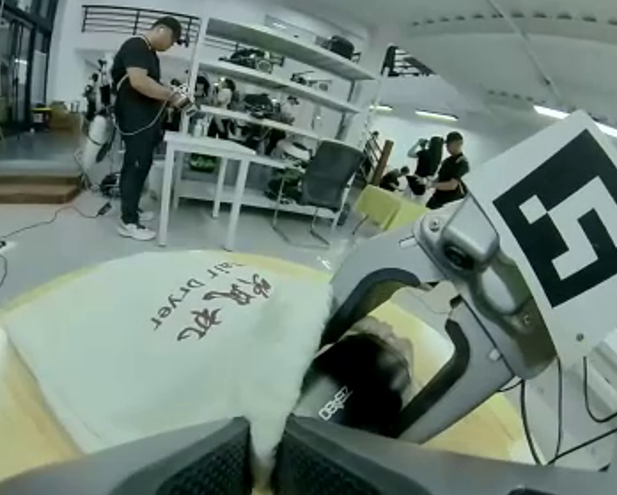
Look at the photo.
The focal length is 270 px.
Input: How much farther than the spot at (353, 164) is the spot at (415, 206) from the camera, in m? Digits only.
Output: 0.67
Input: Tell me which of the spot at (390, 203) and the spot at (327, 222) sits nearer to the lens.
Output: spot at (390, 203)
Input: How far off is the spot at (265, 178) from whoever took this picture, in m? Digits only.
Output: 3.50
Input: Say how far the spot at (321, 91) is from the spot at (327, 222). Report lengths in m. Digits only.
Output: 1.66
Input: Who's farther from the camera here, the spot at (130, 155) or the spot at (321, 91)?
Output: spot at (321, 91)
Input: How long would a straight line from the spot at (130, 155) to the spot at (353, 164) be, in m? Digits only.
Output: 1.93
